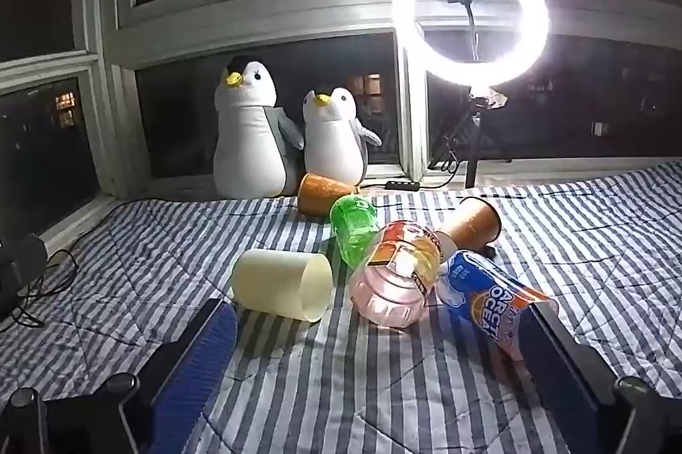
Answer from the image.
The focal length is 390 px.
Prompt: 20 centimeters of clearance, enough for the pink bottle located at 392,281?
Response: Yep.

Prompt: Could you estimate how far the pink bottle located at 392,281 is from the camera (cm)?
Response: Around 36.6 centimeters.

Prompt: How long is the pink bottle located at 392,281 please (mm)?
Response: Around 117 millimeters.

